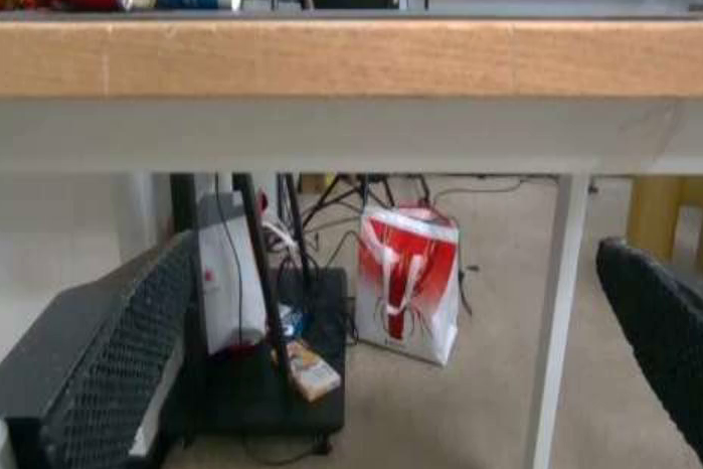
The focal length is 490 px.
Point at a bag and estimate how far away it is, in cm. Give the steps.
Pixel: (406, 311)
Endpoints: (357, 281), (457, 287)
Size in pixels = √((457 - 357)² + (287 - 281)²) = 100 px
Real size ≈ 29.3 cm
Distance = focal length · real size / size in pixels = 490 · 29.3 / 100 = 143.6 cm
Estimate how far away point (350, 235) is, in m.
2.15
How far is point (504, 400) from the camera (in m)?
1.30
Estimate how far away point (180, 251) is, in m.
0.11
